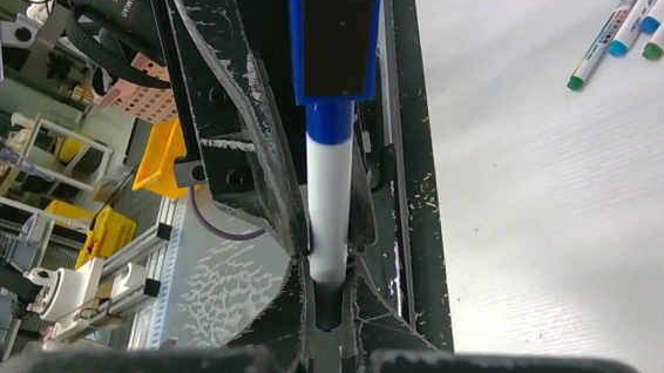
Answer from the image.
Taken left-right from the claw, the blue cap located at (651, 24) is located 23 cm right.
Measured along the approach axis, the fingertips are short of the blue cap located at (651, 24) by 23 cm.
